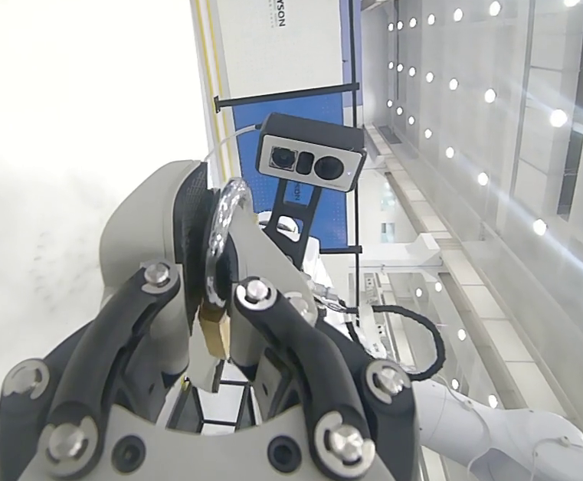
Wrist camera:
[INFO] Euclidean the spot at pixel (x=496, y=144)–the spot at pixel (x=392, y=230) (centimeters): 180
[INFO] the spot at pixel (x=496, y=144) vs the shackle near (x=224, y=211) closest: shackle near (x=224, y=211)
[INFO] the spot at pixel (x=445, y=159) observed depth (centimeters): 622
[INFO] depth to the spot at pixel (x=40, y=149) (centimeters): 23
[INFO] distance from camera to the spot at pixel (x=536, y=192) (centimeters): 473
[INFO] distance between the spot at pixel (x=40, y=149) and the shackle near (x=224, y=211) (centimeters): 20
